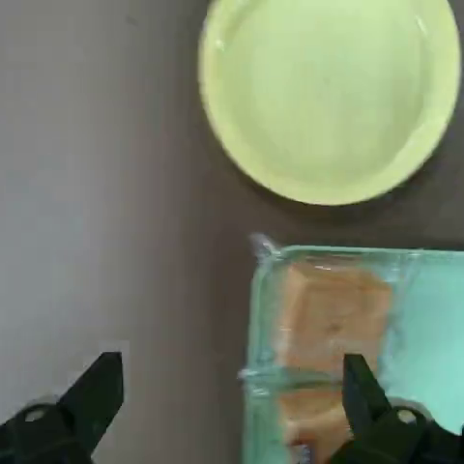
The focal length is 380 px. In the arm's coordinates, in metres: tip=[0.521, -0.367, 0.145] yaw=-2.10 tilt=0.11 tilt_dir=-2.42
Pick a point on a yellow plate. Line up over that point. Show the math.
Yellow plate: pixel (329, 96)
Spot straight below the gripper: (227, 271)
Error right in the picture ≈ 0.078 m
Error up in the picture ≈ 0.134 m
Picture right, in the arm's axes = (cos(yaw), sin(yaw)) = (cos(-2.10), sin(-2.10)) = (-0.505, -0.863)
Picture up, in the arm's axes = (-sin(yaw), cos(yaw)) = (0.863, -0.505)
Move = error right × picture right + error up × picture up = 0.078 × (-0.505, -0.863) + 0.134 × (0.863, -0.505) = (0.076, -0.135) m
Goal = tip + move = (0.521, -0.367) + (0.076, -0.135) = (0.597, -0.502) m
Length of the move = √(0.076² + (-0.135)²) = 0.155 m
Lined up to begin with (within 0.02 m)? 0.155 ≥ 0.02, so no
